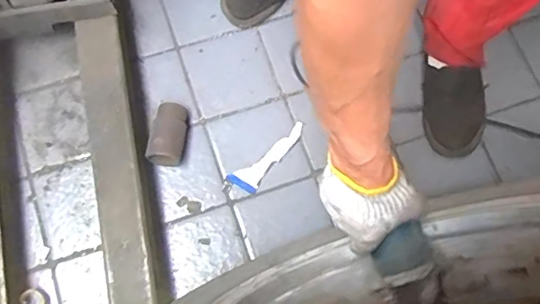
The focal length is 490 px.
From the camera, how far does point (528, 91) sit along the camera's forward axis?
3.029ft

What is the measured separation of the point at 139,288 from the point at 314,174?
0.345 meters

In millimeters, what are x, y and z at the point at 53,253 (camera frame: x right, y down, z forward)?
(-355, 167, 801)

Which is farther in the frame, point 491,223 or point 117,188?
point 117,188

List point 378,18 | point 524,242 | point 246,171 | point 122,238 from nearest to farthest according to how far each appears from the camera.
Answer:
point 378,18 < point 524,242 < point 122,238 < point 246,171

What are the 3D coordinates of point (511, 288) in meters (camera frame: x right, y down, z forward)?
(0.291, 0.165, 0.589)

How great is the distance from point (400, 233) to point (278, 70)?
1.415ft

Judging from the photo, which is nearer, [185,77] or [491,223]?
[491,223]

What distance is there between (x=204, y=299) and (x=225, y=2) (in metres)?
0.550

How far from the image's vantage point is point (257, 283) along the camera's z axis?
628 mm

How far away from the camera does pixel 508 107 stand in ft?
2.987

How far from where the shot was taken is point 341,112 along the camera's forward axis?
0.411m

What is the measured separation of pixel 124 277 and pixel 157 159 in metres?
0.199

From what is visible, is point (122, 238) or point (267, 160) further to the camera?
point (267, 160)

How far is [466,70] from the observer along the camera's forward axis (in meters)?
0.858

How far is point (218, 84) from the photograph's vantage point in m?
0.900

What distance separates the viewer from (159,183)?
2.783 ft

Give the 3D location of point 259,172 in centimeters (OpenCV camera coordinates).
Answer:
(-1.8, 3.5, 85.4)

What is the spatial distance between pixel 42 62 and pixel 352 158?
667mm

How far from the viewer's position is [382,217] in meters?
0.518

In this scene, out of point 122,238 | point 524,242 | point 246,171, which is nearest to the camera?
point 524,242

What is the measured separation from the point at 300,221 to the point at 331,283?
0.582ft

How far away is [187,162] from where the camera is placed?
85.3 cm
